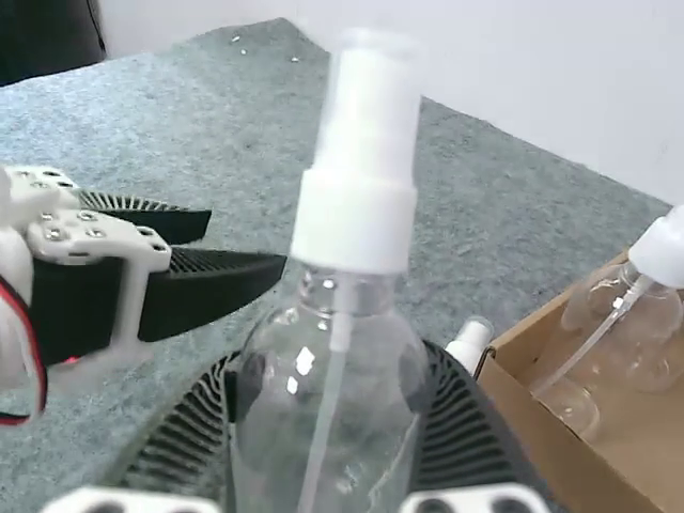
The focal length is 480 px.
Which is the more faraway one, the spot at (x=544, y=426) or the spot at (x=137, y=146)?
the spot at (x=137, y=146)
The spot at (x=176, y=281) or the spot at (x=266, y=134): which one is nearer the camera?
the spot at (x=176, y=281)
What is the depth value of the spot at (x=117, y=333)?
15.9 centimetres
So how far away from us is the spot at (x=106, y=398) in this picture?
28.8 centimetres
